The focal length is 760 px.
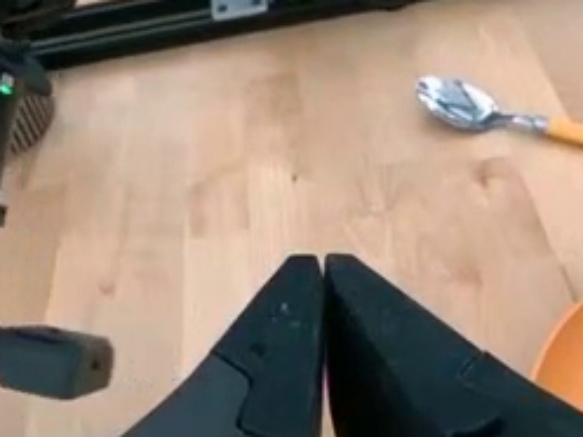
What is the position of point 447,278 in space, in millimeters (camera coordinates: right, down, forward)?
(97, 37, 486)

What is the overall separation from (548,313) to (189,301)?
223 millimetres

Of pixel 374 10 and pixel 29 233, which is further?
pixel 374 10

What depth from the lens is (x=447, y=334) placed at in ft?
0.268

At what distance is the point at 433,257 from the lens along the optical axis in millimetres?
499

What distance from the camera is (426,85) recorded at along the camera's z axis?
0.589 m

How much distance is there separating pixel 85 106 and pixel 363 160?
0.261 metres

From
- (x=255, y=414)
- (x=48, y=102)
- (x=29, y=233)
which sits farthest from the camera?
(x=48, y=102)

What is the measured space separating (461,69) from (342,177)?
0.487 feet

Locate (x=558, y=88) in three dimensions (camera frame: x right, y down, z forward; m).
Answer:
(0.204, -0.101, 0.588)

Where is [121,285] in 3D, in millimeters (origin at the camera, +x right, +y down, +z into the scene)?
(-117, 45, 521)

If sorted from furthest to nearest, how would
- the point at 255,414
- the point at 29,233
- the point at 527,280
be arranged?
1. the point at 29,233
2. the point at 527,280
3. the point at 255,414

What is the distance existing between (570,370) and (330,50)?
0.355m

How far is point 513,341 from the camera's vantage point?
0.449 metres

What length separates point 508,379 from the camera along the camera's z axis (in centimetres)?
7.2

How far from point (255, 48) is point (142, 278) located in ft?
0.859

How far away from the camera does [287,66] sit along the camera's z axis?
65.6 centimetres

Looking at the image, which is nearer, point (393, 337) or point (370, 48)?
point (393, 337)

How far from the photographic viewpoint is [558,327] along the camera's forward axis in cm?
41.3

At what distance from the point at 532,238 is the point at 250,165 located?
0.210 metres

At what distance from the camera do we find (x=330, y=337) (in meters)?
0.096

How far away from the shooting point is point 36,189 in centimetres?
59.9
